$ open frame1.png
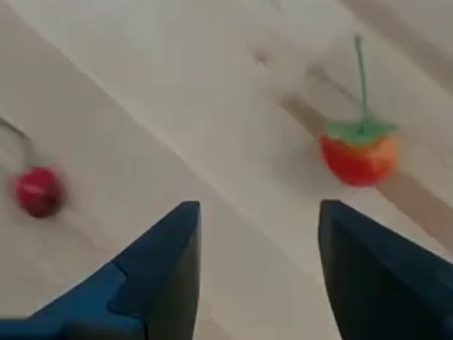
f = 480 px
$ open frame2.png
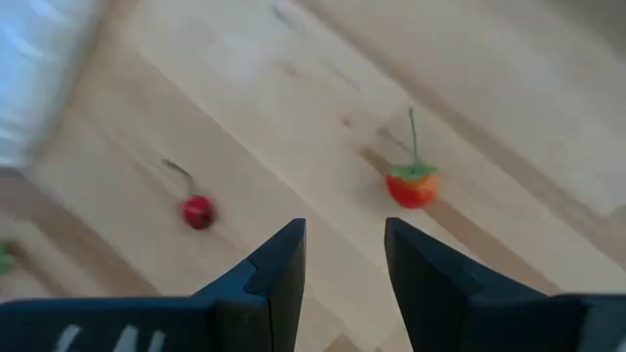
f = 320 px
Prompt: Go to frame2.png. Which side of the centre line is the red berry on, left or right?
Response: Left

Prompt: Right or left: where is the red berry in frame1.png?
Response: Left

